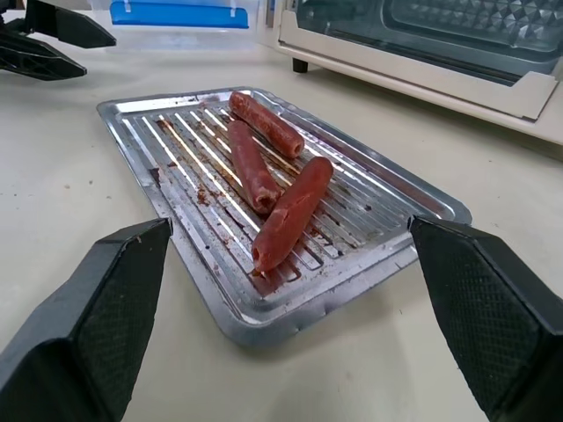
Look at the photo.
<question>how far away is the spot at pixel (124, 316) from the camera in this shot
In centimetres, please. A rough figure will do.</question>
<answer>7cm.</answer>
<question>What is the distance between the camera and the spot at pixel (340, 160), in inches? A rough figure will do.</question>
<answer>The spot at pixel (340, 160) sits about 9in away.</answer>
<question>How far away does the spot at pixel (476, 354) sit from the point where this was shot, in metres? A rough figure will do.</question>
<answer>Depth: 0.07m.</answer>
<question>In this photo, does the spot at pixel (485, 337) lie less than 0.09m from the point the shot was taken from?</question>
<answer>Yes</answer>
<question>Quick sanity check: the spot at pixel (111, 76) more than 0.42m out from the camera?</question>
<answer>No</answer>
